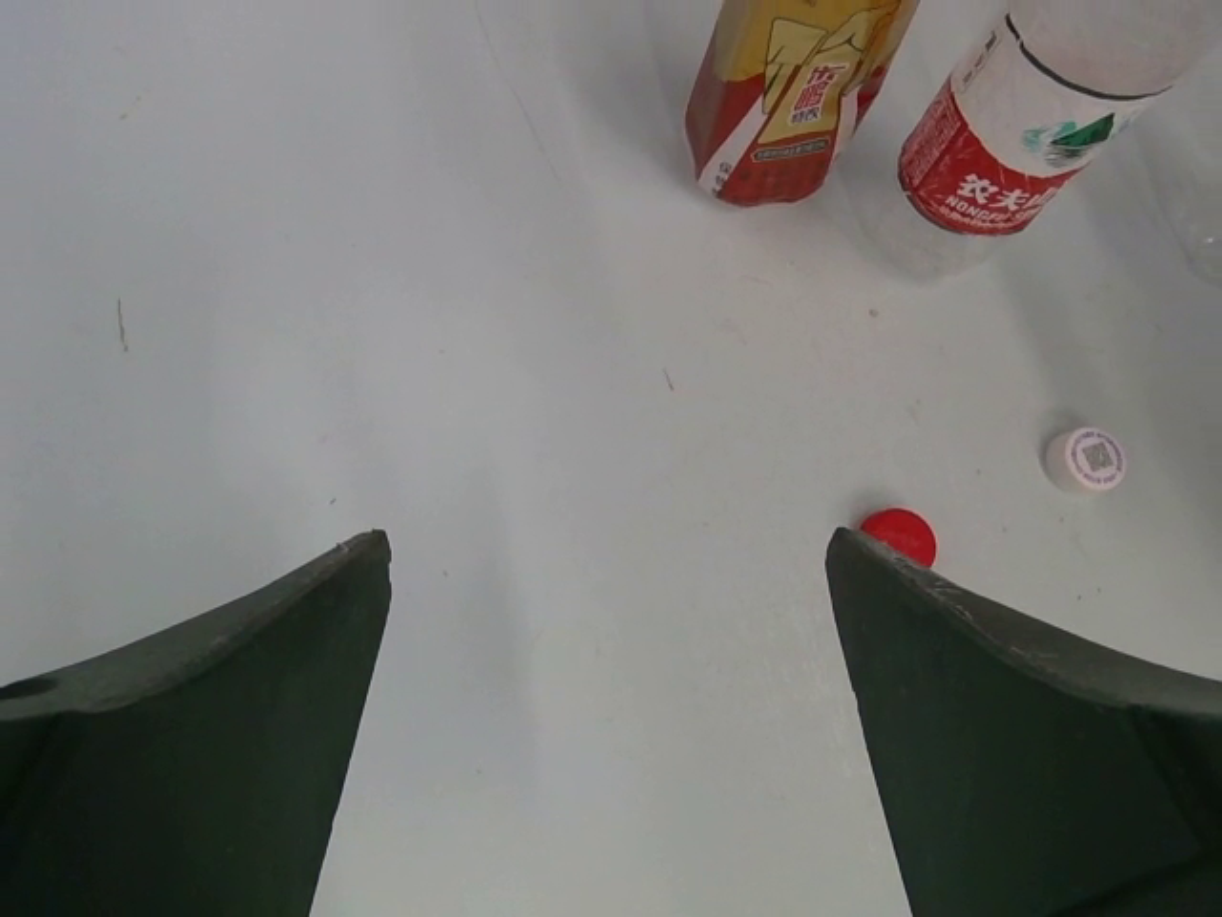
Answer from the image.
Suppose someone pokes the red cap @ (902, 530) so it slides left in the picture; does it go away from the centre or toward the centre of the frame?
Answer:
toward the centre
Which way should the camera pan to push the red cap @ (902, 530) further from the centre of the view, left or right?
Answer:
left
